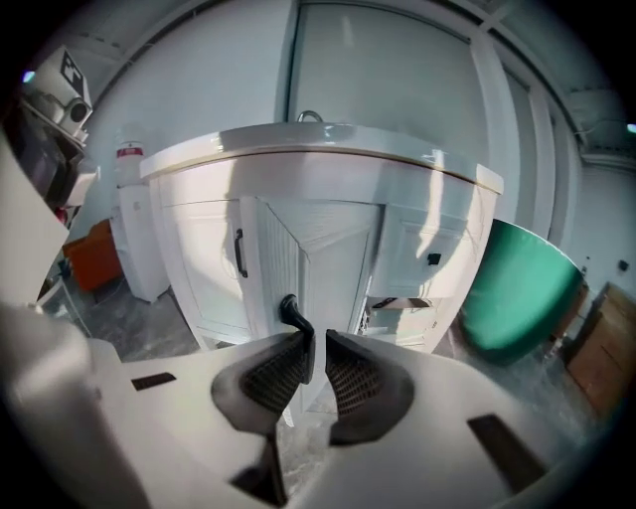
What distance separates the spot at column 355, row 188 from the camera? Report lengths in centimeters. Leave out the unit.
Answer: 26.8
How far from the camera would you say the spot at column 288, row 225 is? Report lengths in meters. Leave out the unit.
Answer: 0.300
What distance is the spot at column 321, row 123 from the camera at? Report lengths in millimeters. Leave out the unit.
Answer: 213
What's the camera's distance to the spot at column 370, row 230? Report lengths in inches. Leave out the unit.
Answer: 11.7
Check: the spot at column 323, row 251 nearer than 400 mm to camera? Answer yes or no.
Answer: yes
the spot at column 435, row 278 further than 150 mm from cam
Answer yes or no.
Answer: yes
